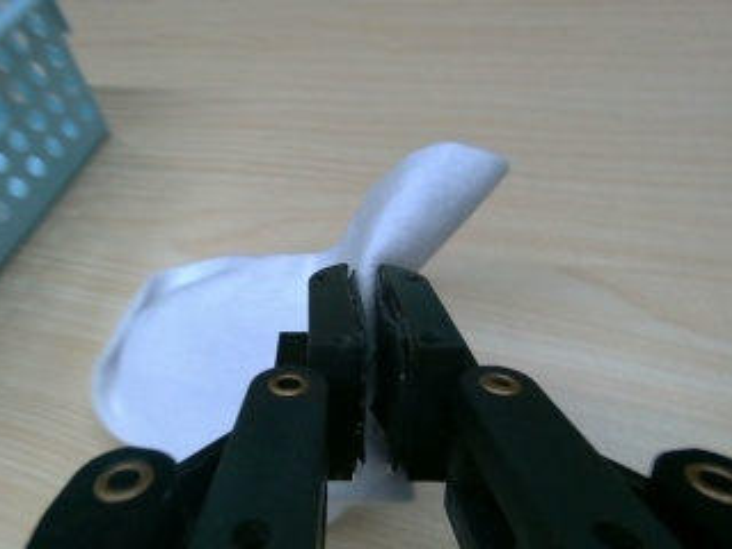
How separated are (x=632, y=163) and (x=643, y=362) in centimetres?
9.9

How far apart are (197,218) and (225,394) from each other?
0.308 ft

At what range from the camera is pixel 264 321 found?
0.600ft

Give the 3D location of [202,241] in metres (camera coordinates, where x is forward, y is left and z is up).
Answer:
(0.217, 0.074, 0.015)

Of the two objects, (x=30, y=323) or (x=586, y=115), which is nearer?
(x=30, y=323)

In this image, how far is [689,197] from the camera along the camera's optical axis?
0.695 feet

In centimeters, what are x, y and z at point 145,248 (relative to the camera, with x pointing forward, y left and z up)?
(21.8, 10.0, 1.2)

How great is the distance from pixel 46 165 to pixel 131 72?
0.12m

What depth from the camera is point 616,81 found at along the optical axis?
0.866 feet

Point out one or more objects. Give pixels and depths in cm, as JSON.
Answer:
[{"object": "sock", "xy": [213, 332], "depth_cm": 18.2}]

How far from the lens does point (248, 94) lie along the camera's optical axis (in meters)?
0.29

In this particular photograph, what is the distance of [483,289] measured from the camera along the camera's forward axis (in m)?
0.19

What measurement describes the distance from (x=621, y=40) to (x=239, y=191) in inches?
8.90

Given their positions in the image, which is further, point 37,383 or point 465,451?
point 37,383

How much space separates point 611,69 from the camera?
27.1 centimetres

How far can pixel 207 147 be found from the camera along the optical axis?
0.852ft

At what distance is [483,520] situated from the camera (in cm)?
6.8

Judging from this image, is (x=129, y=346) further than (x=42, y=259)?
No
